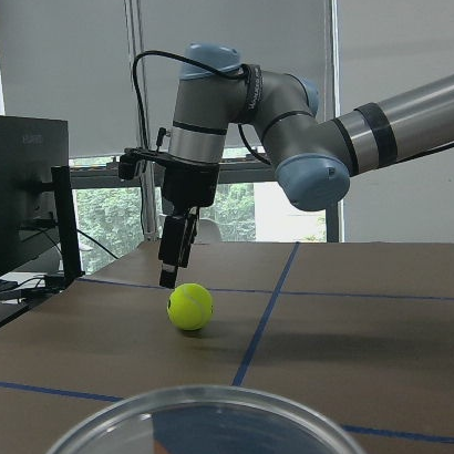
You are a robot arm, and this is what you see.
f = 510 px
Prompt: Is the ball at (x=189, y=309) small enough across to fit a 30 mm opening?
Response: Nope.

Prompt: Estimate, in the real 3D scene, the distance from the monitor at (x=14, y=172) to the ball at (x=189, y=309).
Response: 532 mm.

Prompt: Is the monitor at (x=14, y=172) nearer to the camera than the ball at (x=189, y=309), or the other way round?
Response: The ball.

